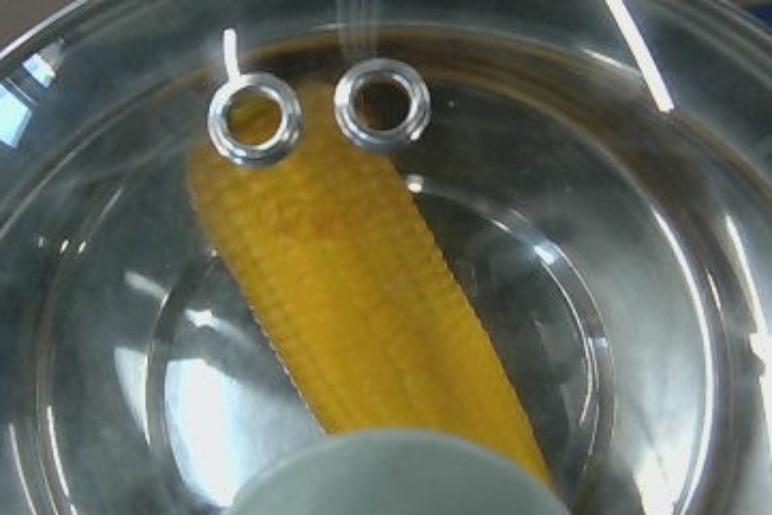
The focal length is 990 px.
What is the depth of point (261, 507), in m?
0.166
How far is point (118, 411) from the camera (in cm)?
28.6
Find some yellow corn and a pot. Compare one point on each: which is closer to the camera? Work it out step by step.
Yellow corn: at (321, 236), depth ≈ 22.5 cm
Pot: at (726, 295), depth ≈ 25.6 cm
Comparison: 22.5 < 25.6
Closer: yellow corn
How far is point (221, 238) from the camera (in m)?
0.236
